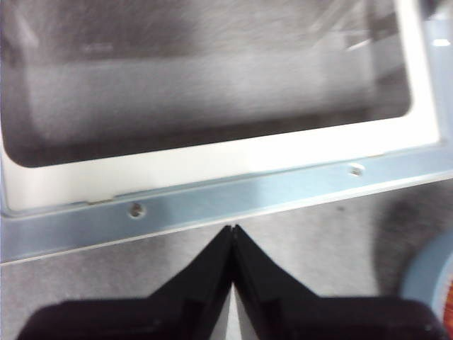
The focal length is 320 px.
To reach the bowl located at column 432, row 268, the hand has to go right.
In tool coordinates, the vertical delta from the gripper's pointing axis to the bowl located at column 432, row 268 is 5 cm down.
